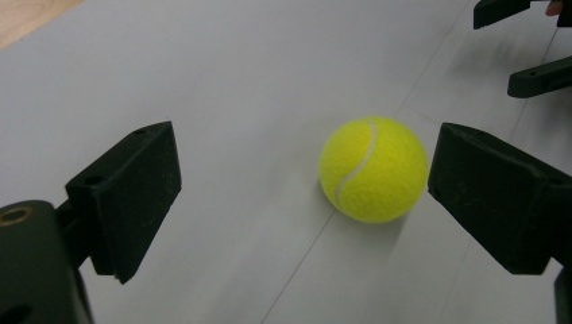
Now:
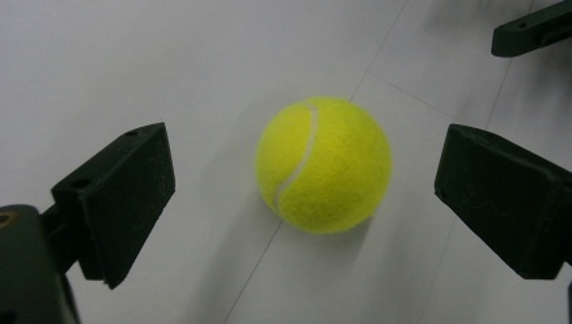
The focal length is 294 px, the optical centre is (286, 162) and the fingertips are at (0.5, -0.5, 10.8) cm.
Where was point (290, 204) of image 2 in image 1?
[351, 192]
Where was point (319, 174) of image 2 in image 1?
[376, 170]
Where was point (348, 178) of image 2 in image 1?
[398, 175]
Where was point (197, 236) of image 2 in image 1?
[261, 221]
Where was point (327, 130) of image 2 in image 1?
[384, 139]
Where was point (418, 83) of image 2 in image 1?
[446, 115]
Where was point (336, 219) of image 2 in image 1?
[385, 207]
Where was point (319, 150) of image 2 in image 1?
[378, 152]
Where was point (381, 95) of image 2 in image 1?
[414, 123]
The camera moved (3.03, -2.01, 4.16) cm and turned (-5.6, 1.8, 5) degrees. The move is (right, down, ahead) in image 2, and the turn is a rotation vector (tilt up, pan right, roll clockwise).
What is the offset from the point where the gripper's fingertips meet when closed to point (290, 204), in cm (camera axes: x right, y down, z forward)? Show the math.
Same point in image 1: (351, 192)
Lens distortion: small
Without the rotation = (351, 192) rotated by (5.6, -1.8, -5) degrees = (342, 158)
Parallax in x = 342 - 290 = 52 px
Pixels from centre = 342 - 286 = 56 px
Depth = (focal length * move right - pixels from centre * move ahead) / parallax = (294 * 3.03 - 56 * 4.16) / 52 = (890.82 - 232.96) / 52 = 657.86 / 52 = 12.7 cm
Right of the camera = (x - centre x) * depth / focal length = (290 - 286) * 12.7 / 294 = 0.2 cm
Down from the camera = (y - centre y) * depth / focal length = (204 - 162) * 12.7 / 294 = 1.8 cm
From the fingertips = (right, down, depth) - fingertips = (0.2, 1.8, 12.7) - (0.5, -0.5, 10.8) = (-0.3, 2.3, 1.9) cm
Between the fingers? no
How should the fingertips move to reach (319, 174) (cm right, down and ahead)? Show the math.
Same point in image 1: (376, 170)
Lens distortion: small
Without the rotation = (376, 170) rotated by (5.6, -1.8, -5) degrees = (365, 134)
Parallax in x = 365 - 319 = 46 px
Pixels from centre = 365 - 286 = 79 px
Depth = (focal length * move right - pixels from centre * move ahead) / parallax = (294 * 3.03 - 79 * 4.16) / 46 = (890.82 - 328.64) / 46 = 562.18 / 46 = 12.2 cm
Right of the camera = (x - centre x) * depth / focal length = (319 - 286) * 12.2 / 294 = 1.4 cm
Down from the camera = (y - centre y) * depth / focal length = (174 - 162) * 12.2 / 294 = 0.5 cm
From the fingertips = (right, down, depth) - fingertips = (1.4, 0.5, 12.2) - (0.5, -0.5, 10.8) = (0.9, 1.0, 1.4) cm
Between the fingers? maybe
